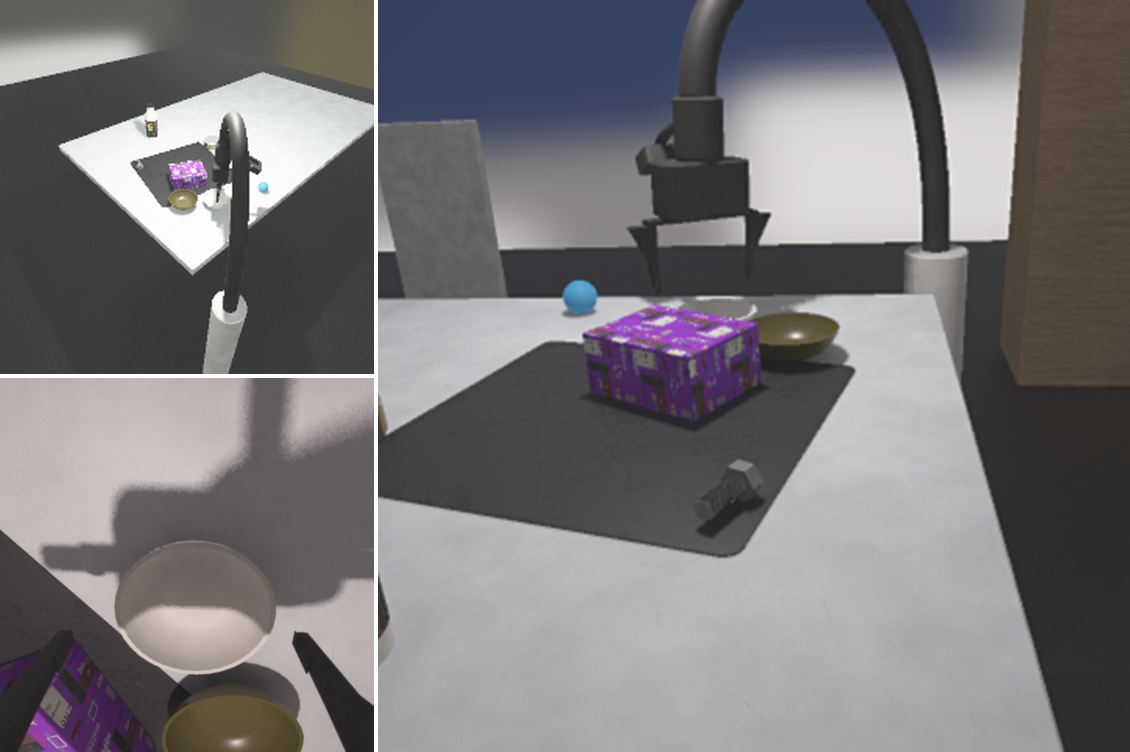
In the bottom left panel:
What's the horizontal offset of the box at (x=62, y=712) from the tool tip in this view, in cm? left: 7.6 centimetres
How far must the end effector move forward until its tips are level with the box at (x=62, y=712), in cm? about 0.9 centimetres
